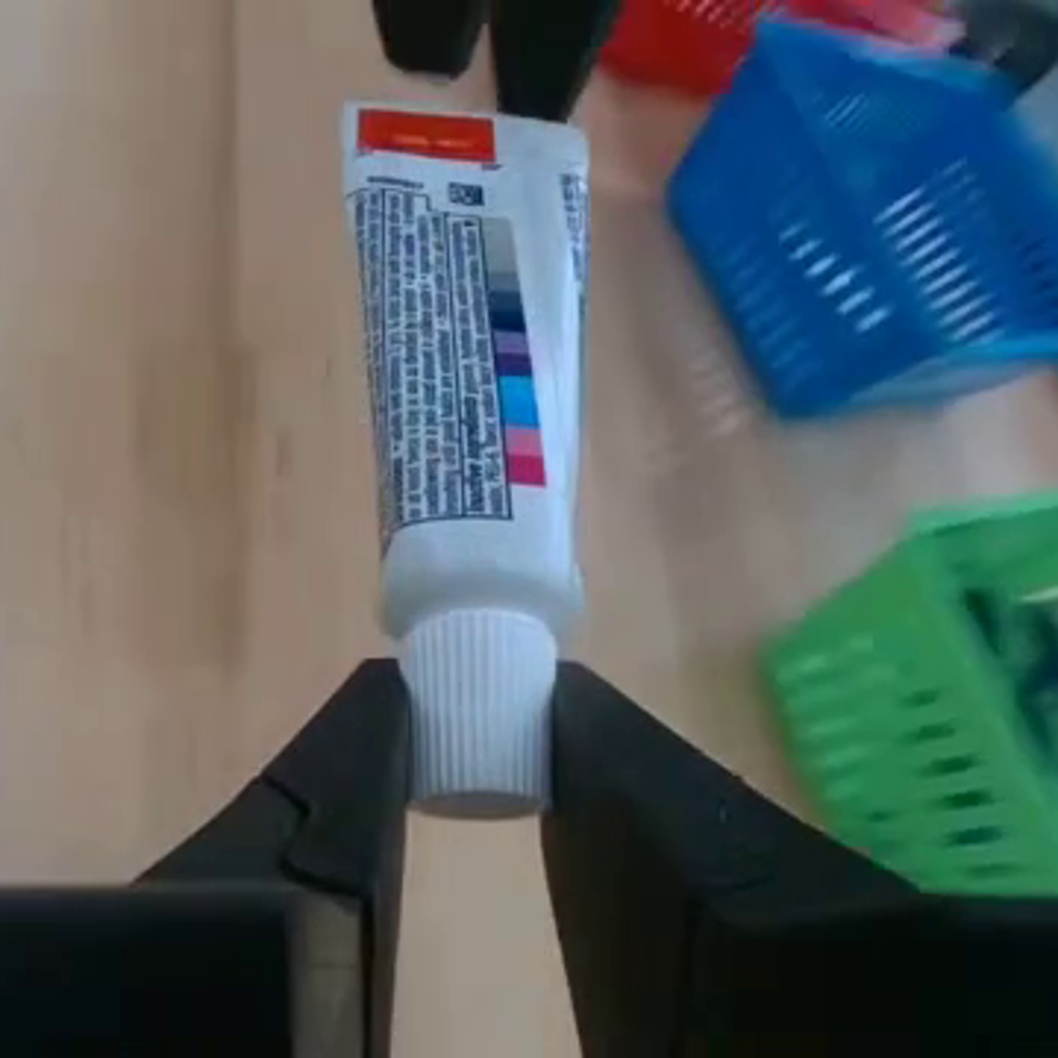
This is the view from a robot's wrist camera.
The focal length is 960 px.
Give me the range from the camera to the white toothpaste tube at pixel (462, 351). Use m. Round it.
Approx. 0.11 meters
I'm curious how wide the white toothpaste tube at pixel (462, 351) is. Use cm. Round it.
Approx. 2 centimeters
